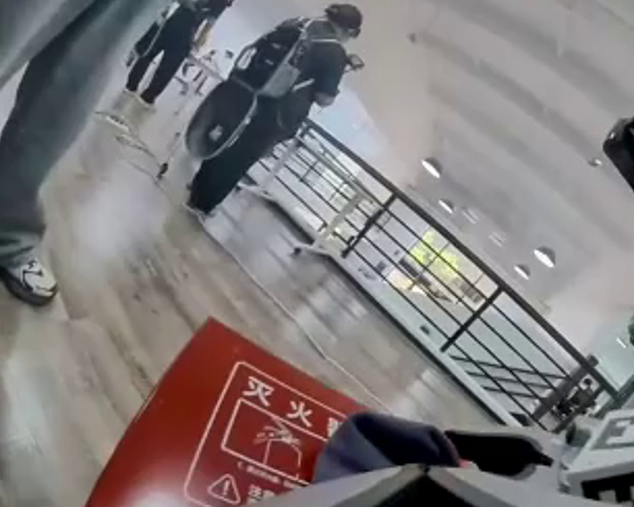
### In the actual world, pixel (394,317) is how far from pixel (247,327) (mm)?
Straight line: 1906 millimetres.

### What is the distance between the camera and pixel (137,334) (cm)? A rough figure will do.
Around 95 centimetres.

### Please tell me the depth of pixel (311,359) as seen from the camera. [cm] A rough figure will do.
The depth is 146 centimetres.

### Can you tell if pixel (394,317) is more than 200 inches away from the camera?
No.

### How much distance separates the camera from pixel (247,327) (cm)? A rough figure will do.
136 centimetres, roughly.

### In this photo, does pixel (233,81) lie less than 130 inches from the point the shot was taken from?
Yes.

